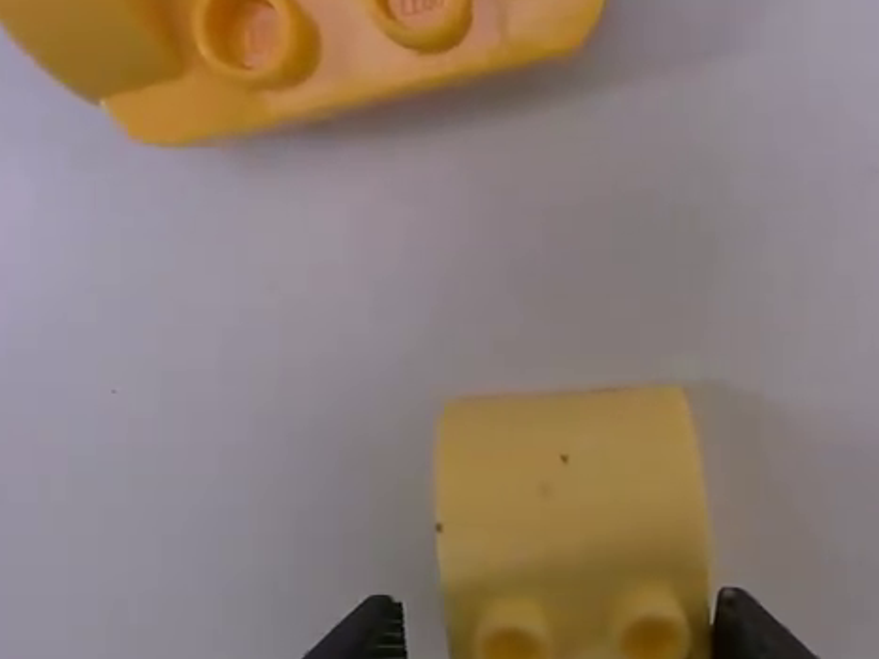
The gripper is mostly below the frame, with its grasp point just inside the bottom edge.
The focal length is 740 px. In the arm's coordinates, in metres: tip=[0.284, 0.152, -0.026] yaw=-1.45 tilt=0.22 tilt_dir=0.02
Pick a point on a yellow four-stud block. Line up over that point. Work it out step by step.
Yellow four-stud block: pixel (573, 533)
Where the gripper would land: (557, 633)
Error right in the image: about 0.002 m
Error up in the image: about 0.018 m
Image right, in the arm's axes = (cos(yaw), sin(yaw)) = (cos(-1.45), sin(-1.45)) = (0.121, -0.993)
Image up, in the arm's axes = (-sin(yaw), cos(yaw)) = (0.993, 0.121)
Move = error right * image right + error up * image up = 0.002 * (0.121, -0.993) + 0.018 * (0.993, 0.121) = (0.018, 0.000) m
Goal = tip + move = (0.284, 0.152) + (0.018, 0.000) = (0.302, 0.152) m
Length of the move = sqrt(0.018^2 + 0.000^2) = 0.018 m
Already lined up (within 0.02 m)? 0.018 < 0.02, so yes
